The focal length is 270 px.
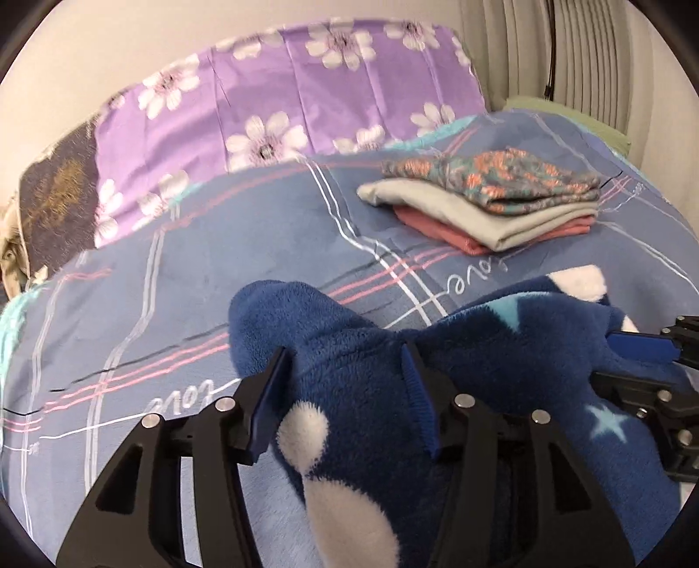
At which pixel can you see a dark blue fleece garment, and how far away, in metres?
[503,362], 0.097 metres

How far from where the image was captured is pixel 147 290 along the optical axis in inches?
12.55

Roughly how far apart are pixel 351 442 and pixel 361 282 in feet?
0.501

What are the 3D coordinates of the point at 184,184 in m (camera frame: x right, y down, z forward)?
(-0.458, -0.284, 0.620)

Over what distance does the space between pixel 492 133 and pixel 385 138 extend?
329 millimetres

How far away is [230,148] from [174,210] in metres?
0.292

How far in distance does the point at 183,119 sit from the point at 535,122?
981mm

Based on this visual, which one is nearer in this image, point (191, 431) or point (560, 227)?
point (191, 431)

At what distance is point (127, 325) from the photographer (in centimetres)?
27.1

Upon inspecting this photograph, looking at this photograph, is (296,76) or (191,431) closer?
(191,431)

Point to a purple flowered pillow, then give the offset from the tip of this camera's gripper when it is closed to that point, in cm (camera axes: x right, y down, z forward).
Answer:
(284, 101), offset (-18.6, -58.5, 52.2)

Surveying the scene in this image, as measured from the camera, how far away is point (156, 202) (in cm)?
59.8

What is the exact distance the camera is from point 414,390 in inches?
3.51

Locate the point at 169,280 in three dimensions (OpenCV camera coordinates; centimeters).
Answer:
(-25.6, -0.8, 32.8)

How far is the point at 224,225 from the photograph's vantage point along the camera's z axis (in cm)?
38.1

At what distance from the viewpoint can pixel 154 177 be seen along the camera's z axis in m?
0.595

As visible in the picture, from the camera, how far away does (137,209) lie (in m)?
0.582

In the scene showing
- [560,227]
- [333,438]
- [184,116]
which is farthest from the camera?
[184,116]

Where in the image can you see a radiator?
(590,56)

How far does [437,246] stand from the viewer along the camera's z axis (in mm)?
243
